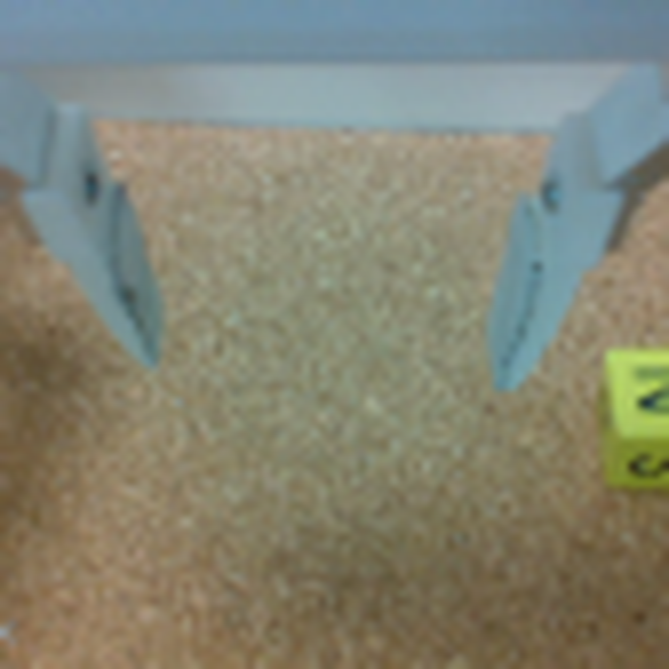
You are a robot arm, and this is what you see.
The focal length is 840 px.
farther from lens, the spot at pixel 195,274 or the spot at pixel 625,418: The spot at pixel 195,274
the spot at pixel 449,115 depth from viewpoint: 0.39 m
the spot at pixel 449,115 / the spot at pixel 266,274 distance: 0.12 m
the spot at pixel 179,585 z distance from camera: 0.27 m
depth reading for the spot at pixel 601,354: 0.31 m
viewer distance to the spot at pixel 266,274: 0.35 m
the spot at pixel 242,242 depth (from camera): 0.36 m
